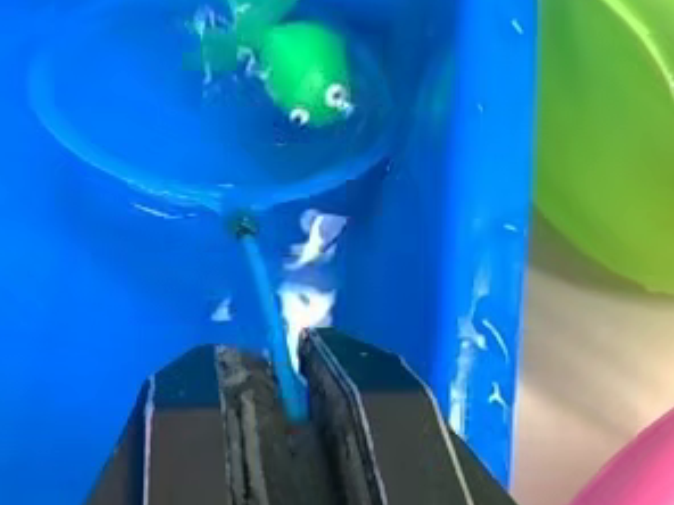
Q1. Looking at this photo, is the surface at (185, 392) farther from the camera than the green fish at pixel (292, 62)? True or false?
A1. False

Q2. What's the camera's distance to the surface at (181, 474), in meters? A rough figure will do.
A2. About 0.07 meters

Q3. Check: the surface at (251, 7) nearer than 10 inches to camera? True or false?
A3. True

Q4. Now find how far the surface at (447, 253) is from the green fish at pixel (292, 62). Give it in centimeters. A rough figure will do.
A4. About 8 centimeters

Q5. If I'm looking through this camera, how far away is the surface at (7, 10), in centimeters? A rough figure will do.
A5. About 20 centimeters

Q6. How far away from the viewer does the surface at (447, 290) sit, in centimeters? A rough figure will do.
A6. About 11 centimeters

